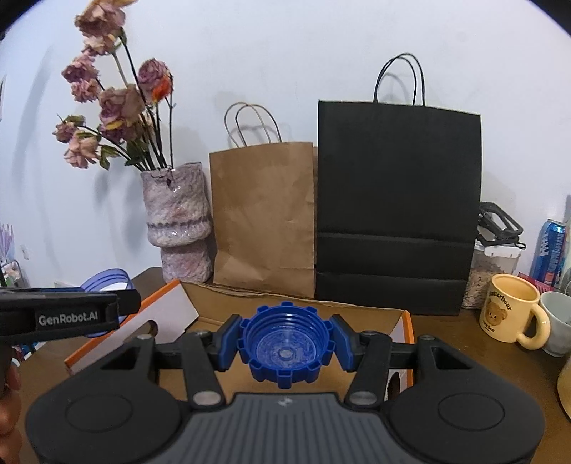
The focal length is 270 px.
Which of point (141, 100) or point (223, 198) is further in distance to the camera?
point (223, 198)

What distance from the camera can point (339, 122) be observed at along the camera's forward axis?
33.8 cm

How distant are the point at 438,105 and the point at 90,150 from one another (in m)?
0.639

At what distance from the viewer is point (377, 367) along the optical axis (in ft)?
0.231

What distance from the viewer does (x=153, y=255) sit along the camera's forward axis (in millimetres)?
643

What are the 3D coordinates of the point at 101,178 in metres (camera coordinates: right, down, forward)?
(-0.537, -0.228, 0.604)

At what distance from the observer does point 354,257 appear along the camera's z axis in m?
0.396

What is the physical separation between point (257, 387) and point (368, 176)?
1.018 feet

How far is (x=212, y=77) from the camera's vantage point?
44.2cm

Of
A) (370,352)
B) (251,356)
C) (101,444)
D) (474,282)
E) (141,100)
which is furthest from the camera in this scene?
(474,282)

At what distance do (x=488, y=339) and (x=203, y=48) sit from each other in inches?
30.05

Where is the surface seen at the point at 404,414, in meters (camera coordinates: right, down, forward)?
(0.026, 0.035, 0.047)

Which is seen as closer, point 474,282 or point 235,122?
point 474,282

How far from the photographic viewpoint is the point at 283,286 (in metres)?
0.472

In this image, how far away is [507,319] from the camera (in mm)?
282

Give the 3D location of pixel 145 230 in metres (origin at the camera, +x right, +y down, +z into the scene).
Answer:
(-0.371, -0.072, 0.623)

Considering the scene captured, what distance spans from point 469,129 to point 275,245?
14.65 inches

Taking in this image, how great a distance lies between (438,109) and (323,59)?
234mm

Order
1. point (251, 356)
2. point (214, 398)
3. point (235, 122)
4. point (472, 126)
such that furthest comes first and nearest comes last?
point (235, 122) → point (472, 126) → point (251, 356) → point (214, 398)

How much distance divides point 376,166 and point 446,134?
120 mm

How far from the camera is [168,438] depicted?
3.9 centimetres

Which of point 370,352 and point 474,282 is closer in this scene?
point 370,352

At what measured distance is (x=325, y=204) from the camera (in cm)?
38.1
